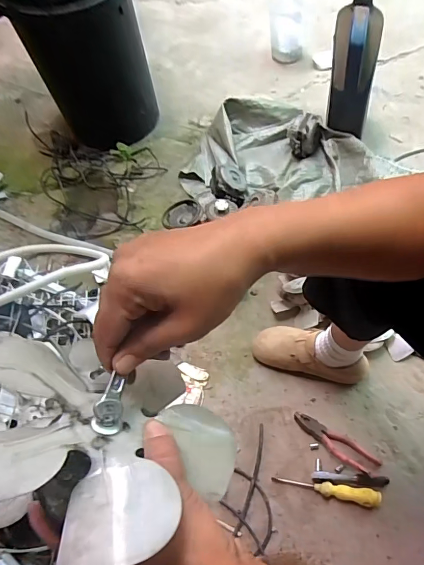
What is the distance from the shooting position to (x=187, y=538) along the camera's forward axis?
0.223 meters

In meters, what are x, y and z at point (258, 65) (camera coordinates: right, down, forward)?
(0.170, -0.615, 1.394)

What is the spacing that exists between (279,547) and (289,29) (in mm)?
1391

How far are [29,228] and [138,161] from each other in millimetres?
314

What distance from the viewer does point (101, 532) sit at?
0.703 ft

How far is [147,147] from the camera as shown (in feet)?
4.080

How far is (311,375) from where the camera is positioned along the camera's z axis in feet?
2.555

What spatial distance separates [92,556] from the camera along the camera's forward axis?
8.00 inches

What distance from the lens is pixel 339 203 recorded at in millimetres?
308

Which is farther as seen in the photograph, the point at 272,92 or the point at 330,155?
the point at 272,92

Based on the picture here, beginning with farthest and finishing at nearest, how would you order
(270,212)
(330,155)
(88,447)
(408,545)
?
(330,155) > (408,545) > (270,212) > (88,447)

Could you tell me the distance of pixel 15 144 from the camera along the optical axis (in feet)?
4.338

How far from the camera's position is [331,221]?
0.974 ft

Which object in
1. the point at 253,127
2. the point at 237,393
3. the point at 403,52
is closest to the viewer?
the point at 237,393

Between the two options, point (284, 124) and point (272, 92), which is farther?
point (272, 92)

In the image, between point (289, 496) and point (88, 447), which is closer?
point (88, 447)

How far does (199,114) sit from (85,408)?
3.851 feet

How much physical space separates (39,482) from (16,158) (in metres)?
1.217

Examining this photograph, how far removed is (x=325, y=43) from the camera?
55.76 inches

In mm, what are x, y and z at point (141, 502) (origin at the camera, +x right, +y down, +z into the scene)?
(-41, 133, 229)

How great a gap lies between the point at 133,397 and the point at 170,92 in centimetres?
126.8

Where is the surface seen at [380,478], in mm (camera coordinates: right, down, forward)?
(310, 361, 637)

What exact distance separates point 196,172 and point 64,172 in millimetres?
346
